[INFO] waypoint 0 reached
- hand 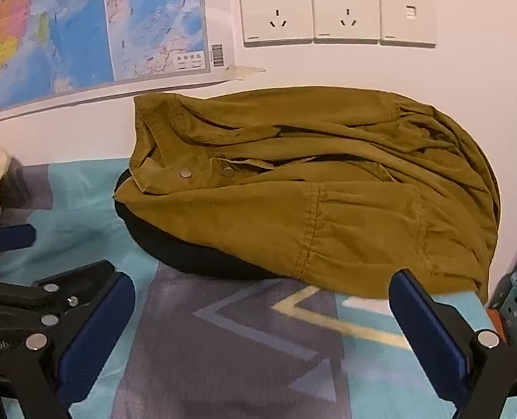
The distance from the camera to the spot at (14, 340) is 3.6 inches.
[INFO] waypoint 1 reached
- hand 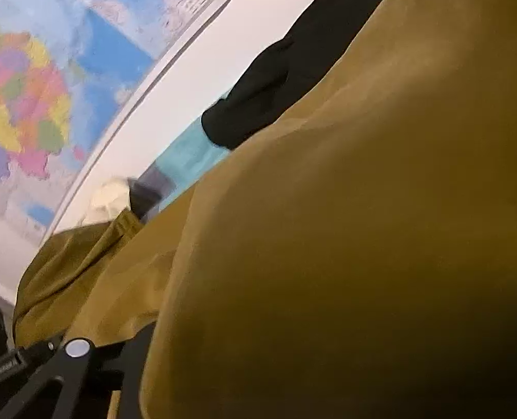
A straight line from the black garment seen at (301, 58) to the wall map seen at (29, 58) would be 19.8 inches long.
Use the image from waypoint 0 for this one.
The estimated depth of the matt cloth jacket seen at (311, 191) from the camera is 11.1 inches.
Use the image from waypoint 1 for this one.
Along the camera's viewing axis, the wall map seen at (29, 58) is 16.8 inches out.
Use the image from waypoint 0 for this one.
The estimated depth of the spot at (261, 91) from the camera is 14.9 inches.
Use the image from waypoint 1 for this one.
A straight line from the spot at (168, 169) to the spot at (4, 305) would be 61.2 inches long.
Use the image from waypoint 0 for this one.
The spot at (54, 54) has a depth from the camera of 13.9 inches.
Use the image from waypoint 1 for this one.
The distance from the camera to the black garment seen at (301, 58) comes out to 12.4 inches.
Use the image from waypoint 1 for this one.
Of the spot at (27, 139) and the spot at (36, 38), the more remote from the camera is the spot at (27, 139).
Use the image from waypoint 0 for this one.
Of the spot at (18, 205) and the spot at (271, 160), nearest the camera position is the spot at (271, 160).
